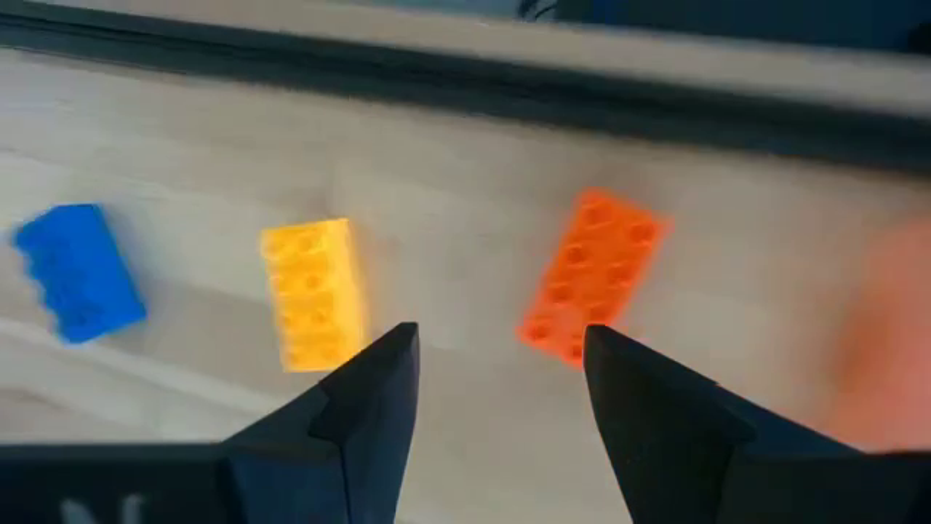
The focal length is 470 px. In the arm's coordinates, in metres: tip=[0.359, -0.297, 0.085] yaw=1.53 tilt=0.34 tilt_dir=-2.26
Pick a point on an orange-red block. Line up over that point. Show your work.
Orange-red block: at (592, 274)
Going straight down, the gripper lands at: (541, 283)
Error right in the picture ≈ 0.018 m
Error up in the picture ≈ 0.005 m
Picture right, in the arm's axes = (cos(yaw), sin(yaw)) = (cos(1.53), sin(1.53)) = (0.041, 0.999)
Picture up, in the arm's axes = (-sin(yaw), cos(yaw)) = (-0.999, 0.041)
Move = error right × picture right + error up × picture up = 0.018 × (0.041, 0.999) + 0.005 × (-0.999, 0.041) = (-0.004, 0.018) m
Target = tip + move = (0.359, -0.297) + (-0.004, 0.018) = (0.355, -0.279) m
Length of the move = √((-0.004)² + 0.018²) = 0.018 m
Lined up already (within 0.02 m)? 0.018 < 0.02, so yes
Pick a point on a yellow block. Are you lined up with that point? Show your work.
Yellow block: at (313, 293)
Going straight down, the gripper lands at: (541, 283)
Error right in the picture ≈ -0.096 m
Error up in the picture ≈ -0.009 m
Picture right, in the arm's axes = (cos(yaw), sin(yaw)) = (cos(1.53), sin(1.53)) = (0.041, 0.999)
Picture up, in the arm's axes = (-sin(yaw), cos(yaw)) = (-0.999, 0.041)
Move = error right × picture right + error up × picture up = -0.096 × (0.041, 0.999) + (-0.009) × (-0.999, 0.041) = (0.005, -0.096) m
Target = tip + move = (0.359, -0.297) + (0.005, -0.096) = (0.364, -0.393) m
Length of the move = √(0.005² + (-0.096)²) = 0.096 m
Lined up (within 0.02 m)? 0.096 ≥ 0.02, so no
